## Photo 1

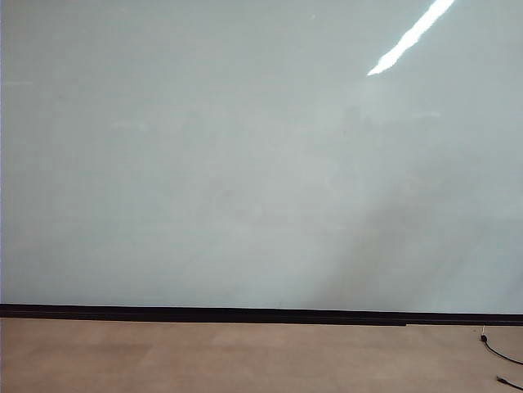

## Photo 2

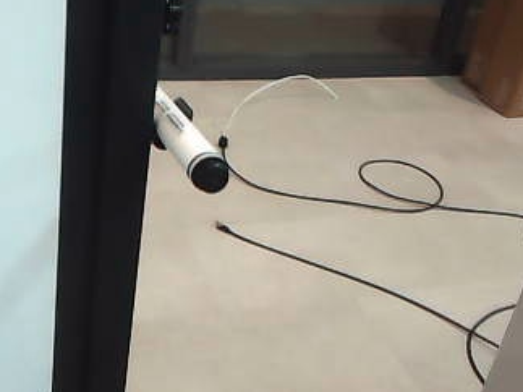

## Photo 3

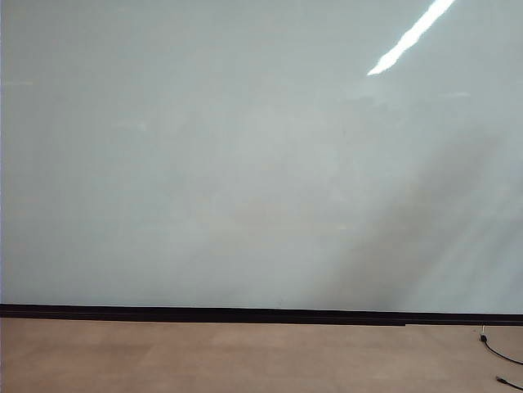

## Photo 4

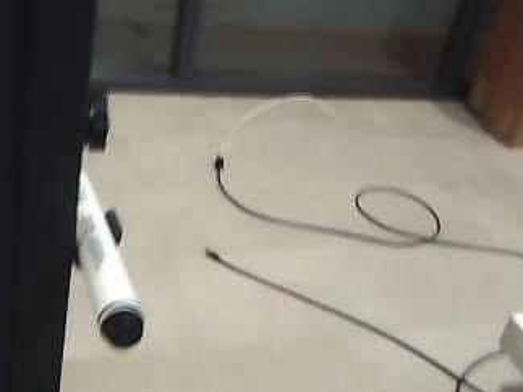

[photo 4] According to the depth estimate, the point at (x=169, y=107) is 2.44 metres from the camera.
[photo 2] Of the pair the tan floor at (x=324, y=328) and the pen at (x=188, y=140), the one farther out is the tan floor.
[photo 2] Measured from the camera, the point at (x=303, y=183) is 2.06 metres away.
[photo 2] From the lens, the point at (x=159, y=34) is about 0.29 metres away.
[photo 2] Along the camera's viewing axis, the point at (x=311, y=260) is 1.73 metres out.
